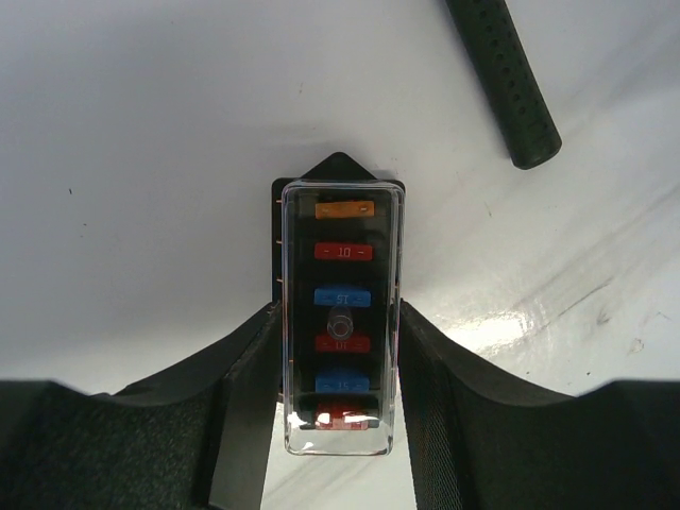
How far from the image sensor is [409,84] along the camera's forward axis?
0.162 meters

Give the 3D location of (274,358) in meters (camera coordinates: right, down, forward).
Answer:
(-0.020, 0.031, 0.127)

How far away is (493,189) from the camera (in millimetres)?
173

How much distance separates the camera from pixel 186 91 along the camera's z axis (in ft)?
0.515

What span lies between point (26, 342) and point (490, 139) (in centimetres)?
21.0

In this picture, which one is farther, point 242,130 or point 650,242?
point 650,242

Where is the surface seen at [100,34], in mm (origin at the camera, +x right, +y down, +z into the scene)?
(-88, -82, 151)

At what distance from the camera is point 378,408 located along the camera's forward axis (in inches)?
6.08

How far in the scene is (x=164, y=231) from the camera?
16.7 centimetres

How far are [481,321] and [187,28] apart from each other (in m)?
0.168

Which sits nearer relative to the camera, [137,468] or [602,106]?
[137,468]

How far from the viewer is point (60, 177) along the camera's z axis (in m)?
0.160

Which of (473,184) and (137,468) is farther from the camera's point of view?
(473,184)

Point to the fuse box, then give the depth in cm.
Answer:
(340, 319), 14.6 cm

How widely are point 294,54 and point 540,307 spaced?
148mm

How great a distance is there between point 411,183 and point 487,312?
6.7 centimetres

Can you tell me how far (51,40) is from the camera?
0.493 ft

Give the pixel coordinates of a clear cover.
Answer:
[343,198]

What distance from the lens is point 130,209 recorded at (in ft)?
0.539
